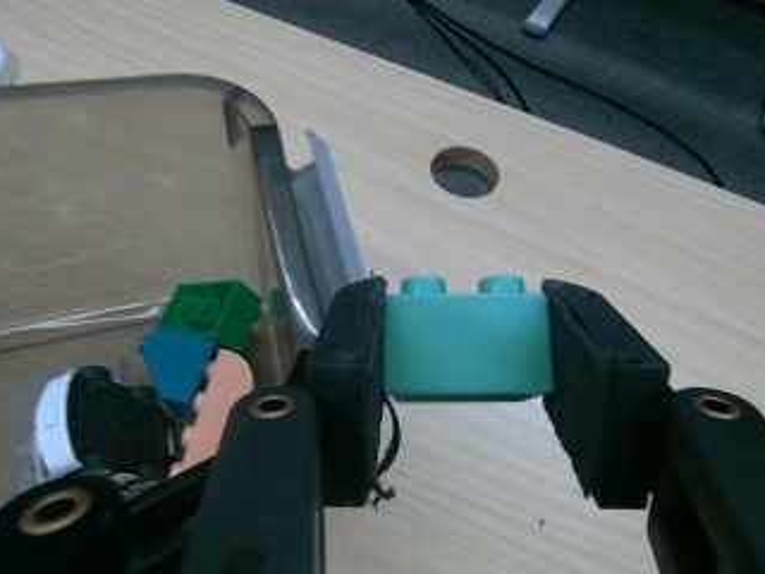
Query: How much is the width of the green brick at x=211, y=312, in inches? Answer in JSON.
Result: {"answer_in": 1.2}
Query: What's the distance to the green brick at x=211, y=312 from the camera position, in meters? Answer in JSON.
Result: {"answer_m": 0.255}
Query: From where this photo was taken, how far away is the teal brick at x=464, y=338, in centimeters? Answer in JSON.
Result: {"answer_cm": 9.5}
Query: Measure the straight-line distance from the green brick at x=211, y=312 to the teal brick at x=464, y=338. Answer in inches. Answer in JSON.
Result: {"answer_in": 7.7}
